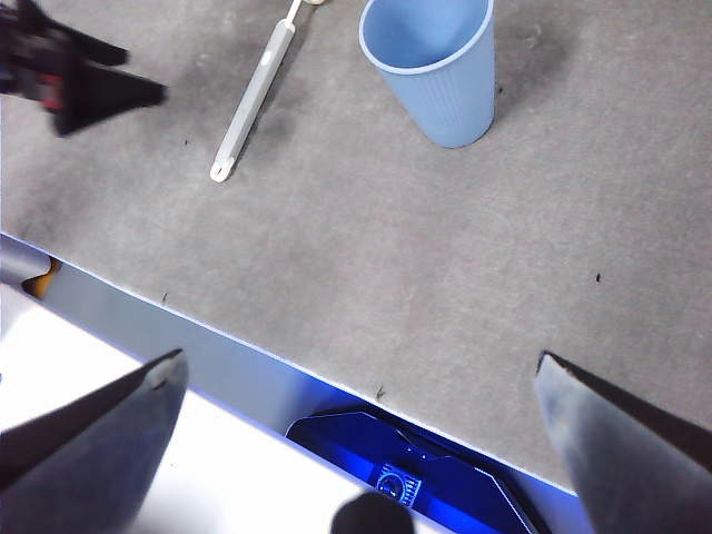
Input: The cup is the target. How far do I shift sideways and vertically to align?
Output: right 4.9 cm, up 8.8 cm
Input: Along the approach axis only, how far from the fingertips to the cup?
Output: about 28.7 cm
